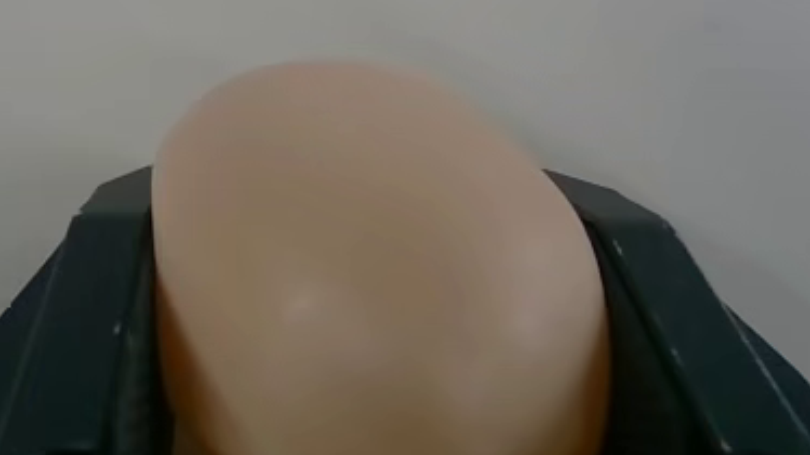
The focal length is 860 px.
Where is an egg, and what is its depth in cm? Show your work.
Pixel: (382, 302)
Opposite edges: (160, 326), (603, 305)
Apparent size = sqrt((603 - 160)^2 + (326 - 305)^2) = 443 px
Actual size: about 3.6 cm
Depth = focal length * actual size / apparent size = 860 * 3.6 / 443 = 7.0 cm
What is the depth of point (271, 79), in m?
0.08
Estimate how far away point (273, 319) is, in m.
0.07
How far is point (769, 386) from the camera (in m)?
0.06
